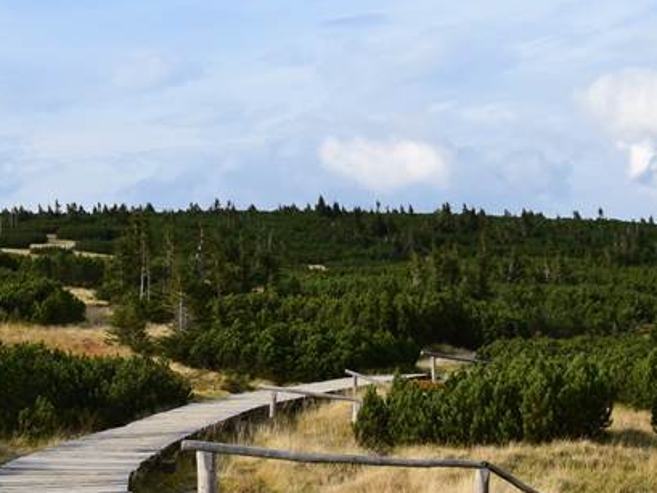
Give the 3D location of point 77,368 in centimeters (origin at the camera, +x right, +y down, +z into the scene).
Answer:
(-425, 208, 1999)

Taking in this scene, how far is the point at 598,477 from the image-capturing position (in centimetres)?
1692

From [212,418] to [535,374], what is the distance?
531 cm

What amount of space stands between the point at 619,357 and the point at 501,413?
30.7 ft

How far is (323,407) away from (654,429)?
598 cm

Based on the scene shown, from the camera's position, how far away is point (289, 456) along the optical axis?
1202 cm

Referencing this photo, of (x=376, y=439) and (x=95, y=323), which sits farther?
(x=95, y=323)

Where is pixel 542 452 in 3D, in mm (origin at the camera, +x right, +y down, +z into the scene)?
(3128, 3048, 18256)

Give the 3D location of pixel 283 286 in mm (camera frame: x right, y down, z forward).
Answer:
(-1822, 1611, 47779)

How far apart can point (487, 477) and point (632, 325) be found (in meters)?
39.5

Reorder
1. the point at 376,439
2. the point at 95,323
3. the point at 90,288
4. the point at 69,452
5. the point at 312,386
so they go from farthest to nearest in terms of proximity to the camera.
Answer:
the point at 90,288
the point at 95,323
the point at 312,386
the point at 376,439
the point at 69,452

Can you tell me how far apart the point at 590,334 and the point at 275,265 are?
45.6ft

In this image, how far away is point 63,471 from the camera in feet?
45.5

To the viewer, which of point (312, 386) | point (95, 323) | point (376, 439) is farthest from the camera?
point (95, 323)

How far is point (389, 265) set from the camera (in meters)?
67.8

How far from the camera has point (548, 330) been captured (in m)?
45.6

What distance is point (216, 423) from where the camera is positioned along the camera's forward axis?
1854cm

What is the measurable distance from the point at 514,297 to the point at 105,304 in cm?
1920

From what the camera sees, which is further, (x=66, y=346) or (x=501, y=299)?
(x=501, y=299)

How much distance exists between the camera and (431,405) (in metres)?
19.4

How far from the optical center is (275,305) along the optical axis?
35315mm

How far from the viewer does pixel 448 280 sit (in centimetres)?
5464
